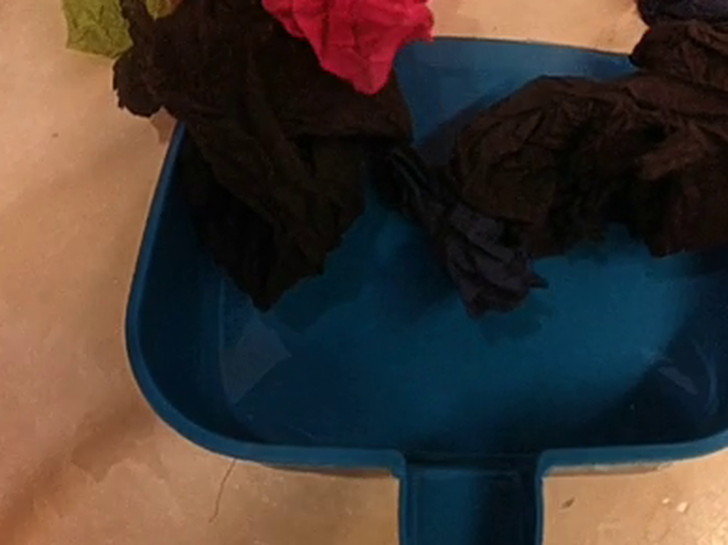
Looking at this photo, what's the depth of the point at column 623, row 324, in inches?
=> 5.1 in
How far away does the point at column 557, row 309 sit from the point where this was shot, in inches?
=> 5.2 in
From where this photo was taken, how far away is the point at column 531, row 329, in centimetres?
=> 13.1 cm
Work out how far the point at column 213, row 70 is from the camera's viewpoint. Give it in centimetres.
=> 11.0 cm
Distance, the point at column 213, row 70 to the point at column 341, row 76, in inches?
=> 0.9 in
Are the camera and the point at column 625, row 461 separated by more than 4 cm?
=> yes
